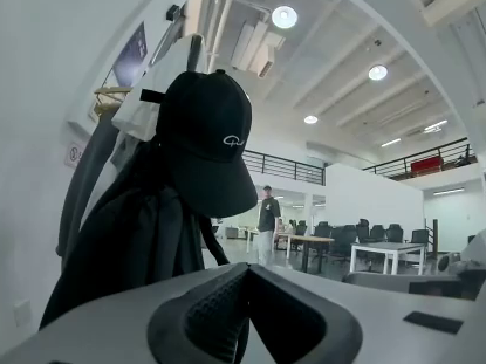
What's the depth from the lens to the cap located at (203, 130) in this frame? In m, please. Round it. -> 0.23 m
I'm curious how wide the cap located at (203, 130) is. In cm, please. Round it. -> 12 cm
